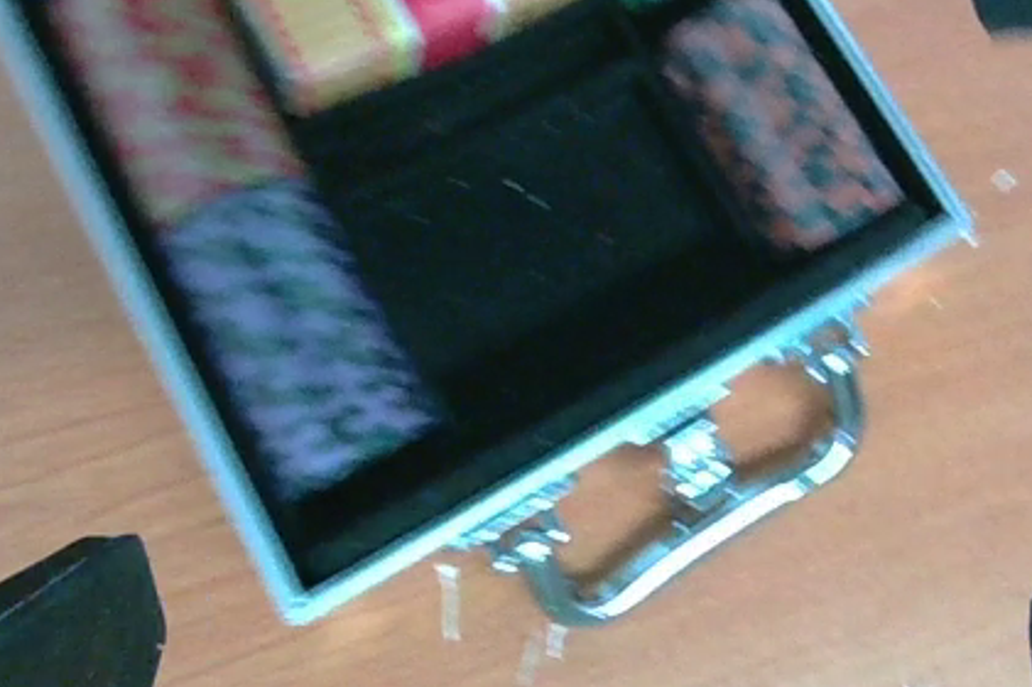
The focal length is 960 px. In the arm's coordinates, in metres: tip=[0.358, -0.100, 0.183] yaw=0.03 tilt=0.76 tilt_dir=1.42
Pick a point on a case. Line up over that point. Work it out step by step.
Case: pixel (567, 278)
Spot straight below the gripper: (499, 576)
Gap right in the picture ~ 0.018 m
Gap up in the picture ~ 0.080 m
Picture right, in the arm's axes = (cos(yaw), sin(yaw)) = (cos(0.03), sin(0.03)) = (1.000, 0.030)
Picture up, in the arm's axes = (-sin(yaw), cos(yaw)) = (-0.030, 1.000)
Move = gap right * picture right + gap up * picture up = 0.018 * (1.000, 0.030) + 0.080 * (-0.030, 1.000) = (0.016, 0.081) m
Target = tip + move = (0.358, -0.100) + (0.016, 0.081) = (0.374, -0.019) m
Length of the move = sqrt(0.016**2 + 0.081**2) = 0.083 m
Lined up before the move (within 0.02 m)? 0.083 >= 0.02, so no
